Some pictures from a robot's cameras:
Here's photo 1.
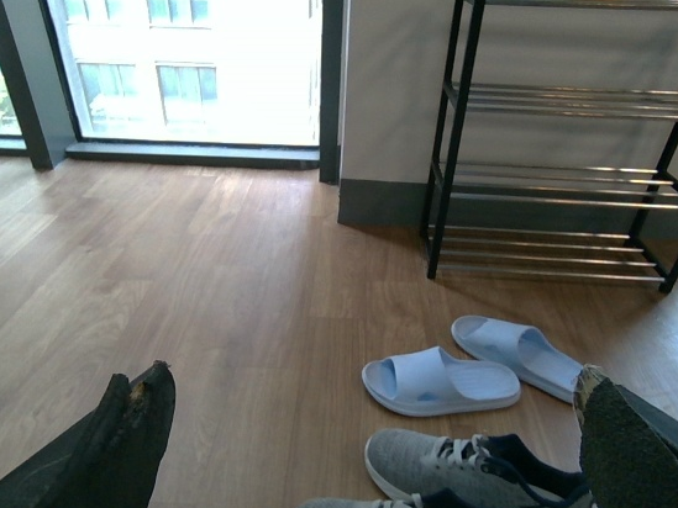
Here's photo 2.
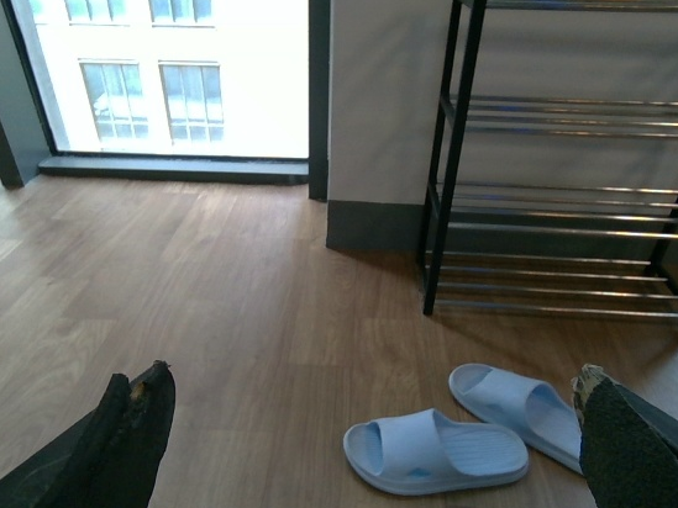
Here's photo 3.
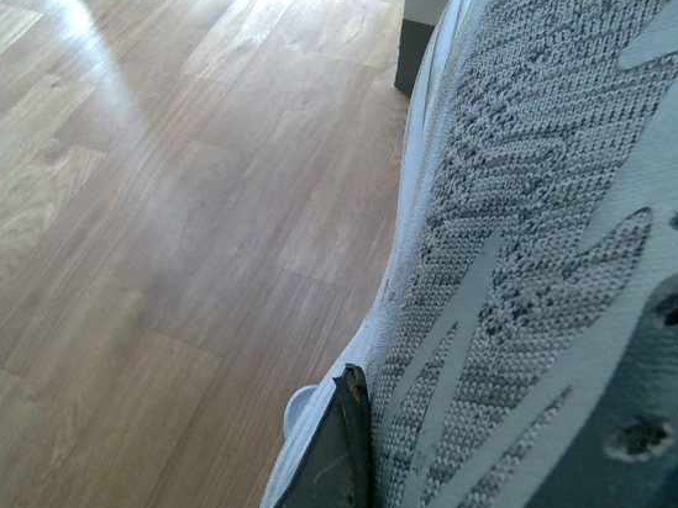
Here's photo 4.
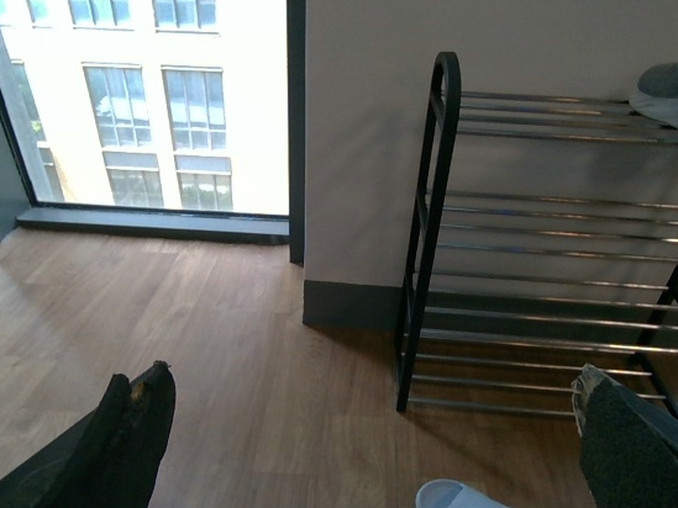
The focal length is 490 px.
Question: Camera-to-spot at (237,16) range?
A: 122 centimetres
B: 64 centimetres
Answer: A

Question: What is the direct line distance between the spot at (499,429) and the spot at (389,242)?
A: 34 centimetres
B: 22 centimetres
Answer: A

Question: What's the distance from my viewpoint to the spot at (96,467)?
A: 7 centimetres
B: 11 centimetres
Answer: A

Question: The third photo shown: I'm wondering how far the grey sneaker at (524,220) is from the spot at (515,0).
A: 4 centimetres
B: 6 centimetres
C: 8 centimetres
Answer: B

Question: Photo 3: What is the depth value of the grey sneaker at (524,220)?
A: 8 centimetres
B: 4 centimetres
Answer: A

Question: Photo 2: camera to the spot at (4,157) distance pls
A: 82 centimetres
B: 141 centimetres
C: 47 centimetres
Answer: B

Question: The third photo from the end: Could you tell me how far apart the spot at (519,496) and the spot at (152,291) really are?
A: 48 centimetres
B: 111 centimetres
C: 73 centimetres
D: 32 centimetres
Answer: C

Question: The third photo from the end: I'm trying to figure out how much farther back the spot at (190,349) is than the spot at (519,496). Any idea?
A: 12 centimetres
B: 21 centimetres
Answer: B

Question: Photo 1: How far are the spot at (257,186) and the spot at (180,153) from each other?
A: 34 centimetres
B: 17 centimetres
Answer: A

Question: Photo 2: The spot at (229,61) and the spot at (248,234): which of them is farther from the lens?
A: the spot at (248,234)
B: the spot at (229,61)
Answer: B

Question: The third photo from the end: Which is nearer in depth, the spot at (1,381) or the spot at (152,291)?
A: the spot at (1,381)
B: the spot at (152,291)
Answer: A

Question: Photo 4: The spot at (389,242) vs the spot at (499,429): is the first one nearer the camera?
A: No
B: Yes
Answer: A

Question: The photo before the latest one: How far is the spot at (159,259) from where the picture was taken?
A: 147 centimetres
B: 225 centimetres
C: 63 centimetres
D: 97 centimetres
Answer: C

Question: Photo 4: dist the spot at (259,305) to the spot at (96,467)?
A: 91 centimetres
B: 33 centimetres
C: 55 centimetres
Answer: A

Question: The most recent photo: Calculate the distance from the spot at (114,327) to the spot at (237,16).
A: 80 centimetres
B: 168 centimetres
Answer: A

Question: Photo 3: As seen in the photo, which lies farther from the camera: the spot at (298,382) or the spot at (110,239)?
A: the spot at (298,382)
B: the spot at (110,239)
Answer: B

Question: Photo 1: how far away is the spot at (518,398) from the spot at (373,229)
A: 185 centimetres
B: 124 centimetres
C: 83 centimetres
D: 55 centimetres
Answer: D

